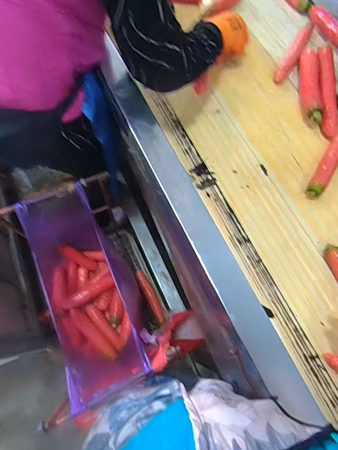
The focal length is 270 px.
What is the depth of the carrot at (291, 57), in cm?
74.5
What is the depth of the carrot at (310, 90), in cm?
69.2
